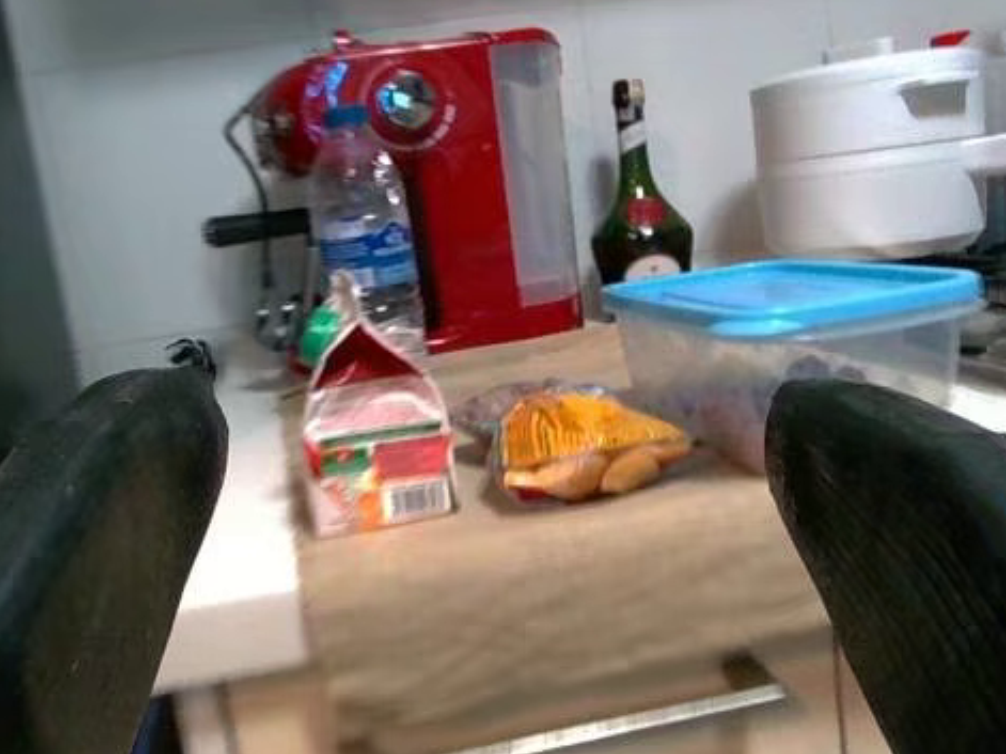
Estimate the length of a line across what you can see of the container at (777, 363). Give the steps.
Physical size ≈ 15.6 cm
Opposite edges: (633, 386), (958, 335)
Size in the image = √((958 - 633)² + (386 - 335)²) = 329 px
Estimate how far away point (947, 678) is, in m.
0.07
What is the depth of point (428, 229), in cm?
69.1
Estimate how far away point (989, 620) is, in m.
0.06
